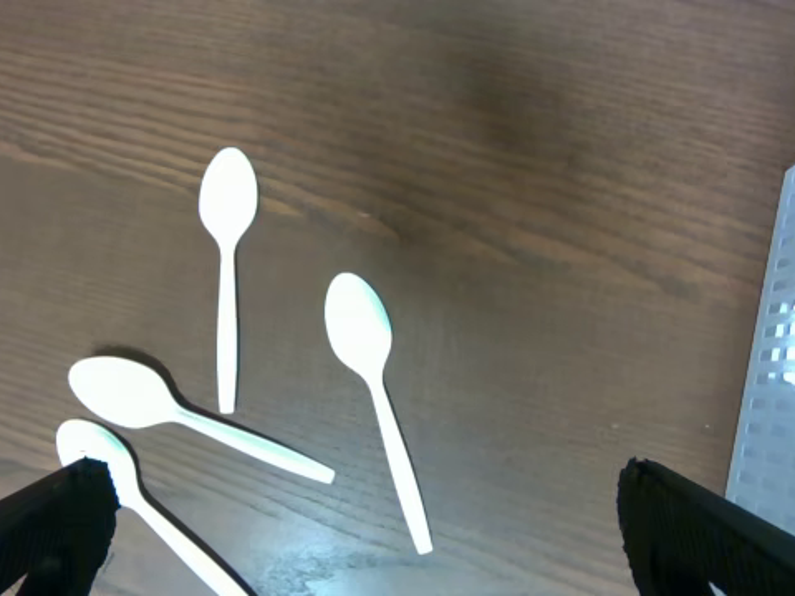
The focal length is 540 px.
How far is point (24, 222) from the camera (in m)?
0.353
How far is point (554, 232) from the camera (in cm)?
32.8
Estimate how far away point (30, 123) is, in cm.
36.3
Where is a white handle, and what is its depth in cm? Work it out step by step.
Location: (398, 457)
Edge pixels: (376, 382), (426, 552)
Apparent span = √((426 - 376)² + (552 - 382)²) = 177 px
Actual span ≈ 10.1 cm
Distance = focal length × actual span / apparent span = 540 × 10.1 / 177 = 30.8 cm
